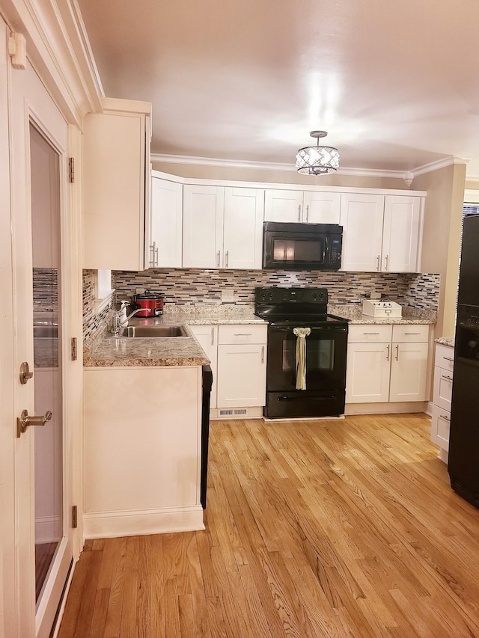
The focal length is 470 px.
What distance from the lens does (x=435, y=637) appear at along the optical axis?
1796 millimetres

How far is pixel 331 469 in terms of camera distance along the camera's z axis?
328cm

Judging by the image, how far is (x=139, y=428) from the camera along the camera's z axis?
2404mm

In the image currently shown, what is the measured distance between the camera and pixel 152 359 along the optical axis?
2361 mm

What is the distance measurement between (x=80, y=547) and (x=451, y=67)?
3010 mm

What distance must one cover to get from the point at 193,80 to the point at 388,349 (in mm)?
2978

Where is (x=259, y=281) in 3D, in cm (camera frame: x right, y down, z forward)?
(20, -38, 477)

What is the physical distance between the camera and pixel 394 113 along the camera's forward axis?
3035 mm

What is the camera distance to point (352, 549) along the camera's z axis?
2.36m

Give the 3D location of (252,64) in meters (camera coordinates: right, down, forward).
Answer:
(0.07, -1.30, 2.39)

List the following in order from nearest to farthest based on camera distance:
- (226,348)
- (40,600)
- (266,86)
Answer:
(40,600), (266,86), (226,348)

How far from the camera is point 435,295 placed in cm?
449

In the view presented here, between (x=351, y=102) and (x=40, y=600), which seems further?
(x=351, y=102)

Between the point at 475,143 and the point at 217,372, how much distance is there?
2836 mm

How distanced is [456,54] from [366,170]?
2.54 m

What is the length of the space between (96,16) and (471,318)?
2501 millimetres

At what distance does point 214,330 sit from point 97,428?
1.92 m

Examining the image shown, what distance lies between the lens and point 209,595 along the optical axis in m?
2.01

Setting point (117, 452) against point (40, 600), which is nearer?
point (40, 600)

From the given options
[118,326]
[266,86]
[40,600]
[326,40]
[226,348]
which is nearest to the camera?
[40,600]

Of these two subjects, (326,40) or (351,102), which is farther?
(351,102)

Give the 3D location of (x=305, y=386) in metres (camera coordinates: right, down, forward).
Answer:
(0.60, 0.61, 4.26)

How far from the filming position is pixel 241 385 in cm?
425
